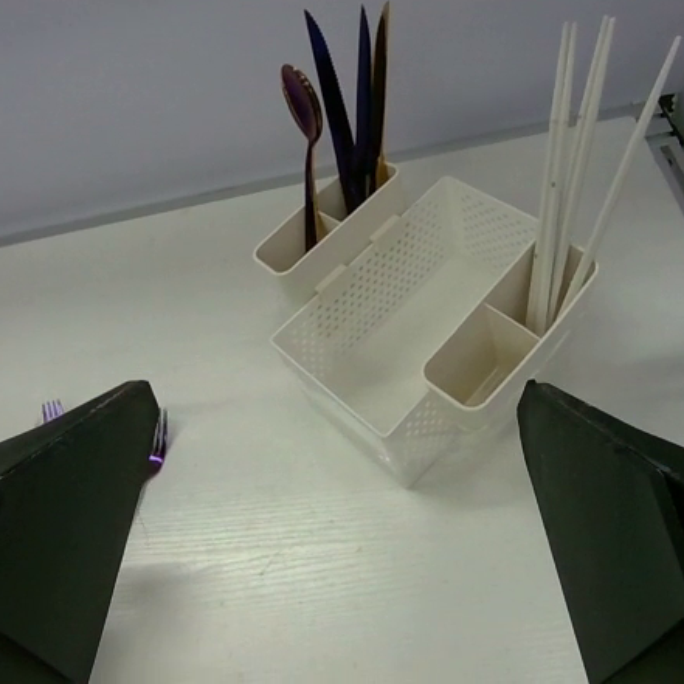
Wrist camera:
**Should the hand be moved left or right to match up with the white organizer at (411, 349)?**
right

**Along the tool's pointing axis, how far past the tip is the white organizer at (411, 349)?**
9.3in

